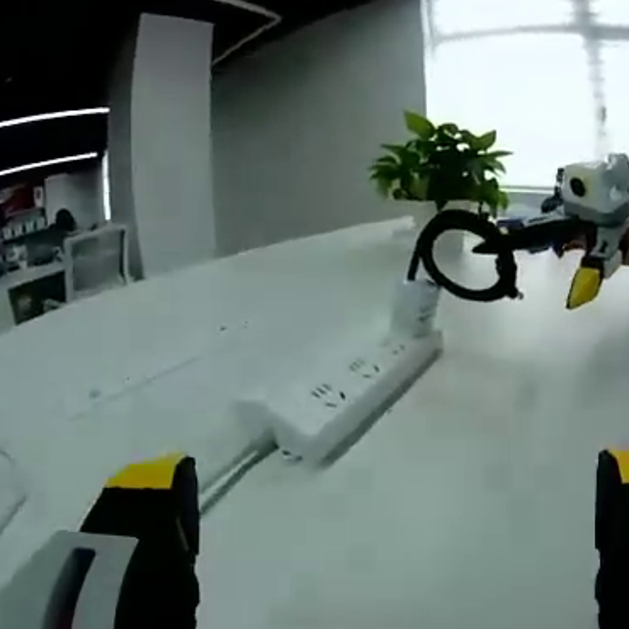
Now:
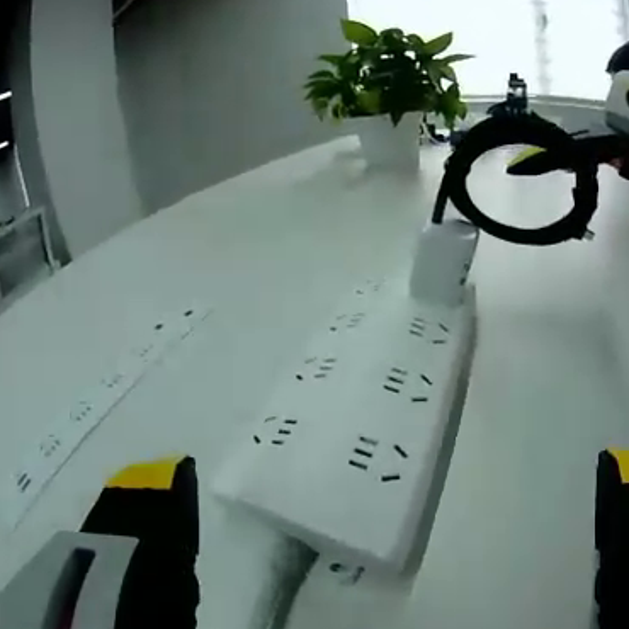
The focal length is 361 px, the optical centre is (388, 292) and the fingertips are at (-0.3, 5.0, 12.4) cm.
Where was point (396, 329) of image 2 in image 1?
[370, 341]
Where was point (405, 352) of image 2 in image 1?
[370, 353]
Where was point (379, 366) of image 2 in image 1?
[351, 356]
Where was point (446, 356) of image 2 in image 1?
[395, 360]
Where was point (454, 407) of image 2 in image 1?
[394, 393]
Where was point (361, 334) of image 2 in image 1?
[347, 340]
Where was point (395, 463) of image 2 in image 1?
[337, 399]
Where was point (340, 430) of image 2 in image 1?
[313, 379]
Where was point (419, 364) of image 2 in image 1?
[375, 360]
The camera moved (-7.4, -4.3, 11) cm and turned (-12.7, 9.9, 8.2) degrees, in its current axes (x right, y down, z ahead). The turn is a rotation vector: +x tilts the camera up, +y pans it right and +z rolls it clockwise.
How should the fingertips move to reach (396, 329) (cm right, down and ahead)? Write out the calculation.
In image 1: (370, 341)
Lens distortion: small
Without the rotation = (370, 341) rotated by (12.7, -9.9, -8.2) degrees = (308, 268)
Shift in x = 308 - 396 = -88 px
Pixels from centre = 308 - 388 = -80 px
Depth = (focal length * move right - pixels from centre * move ahead) / shift = (361 * (-7.4) - (-80) * 11) / (-88) = (-2671.4 - (-880)) / (-88) = -1791.4 / (-88) = 20.4 cm
Right of the camera = (x - centre x) * depth / focal length = (396 - 388) * 20.4 / 361 = 0.5 cm
Down from the camera = (y - centre y) * depth / focal length = (329 - 292) * 20.4 / 361 = 2.1 cm
From the fingertips = (right, down, depth) - fingertips = (0.5, 2.1, 20.4) - (-0.3, 5.0, 12.4) = (0.8, -2.9, 8.0) cm
Between the fingers? no
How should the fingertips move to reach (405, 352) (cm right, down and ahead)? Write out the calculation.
In image 1: (370, 353)
Lens distortion: small
Without the rotation = (370, 353) rotated by (12.7, -9.9, -8.2) degrees = (310, 279)
Shift in x = 310 - 405 = -95 px
Pixels from centre = 310 - 388 = -78 px
Depth = (focal length * move right - pixels from centre * move ahead) / shift = (361 * (-7.4) - (-78) * 11) / (-95) = (-2671.4 - (-858)) / (-95) = -1813.4 / (-95) = 19.1 cm
Right of the camera = (x - centre x) * depth / focal length = (405 - 388) * 19.1 / 361 = 0.9 cm
Down from the camera = (y - centre y) * depth / focal length = (352 - 292) * 19.1 / 361 = 3.2 cm
From the fingertips = (right, down, depth) - fingertips = (0.9, 3.2, 19.1) - (-0.3, 5.0, 12.4) = (1.2, -1.8, 6.7) cm
Between the fingers? no
